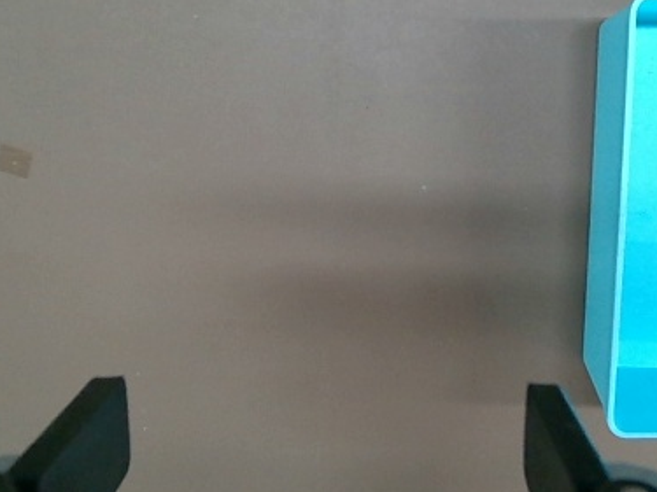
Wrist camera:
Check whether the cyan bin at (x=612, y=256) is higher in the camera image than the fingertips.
Yes.
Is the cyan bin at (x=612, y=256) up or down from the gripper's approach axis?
Down.
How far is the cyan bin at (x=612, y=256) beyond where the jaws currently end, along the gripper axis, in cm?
33.1 cm.
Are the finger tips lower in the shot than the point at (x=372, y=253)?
Yes.
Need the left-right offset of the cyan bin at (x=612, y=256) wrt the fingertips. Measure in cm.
Right by 18.8 cm.
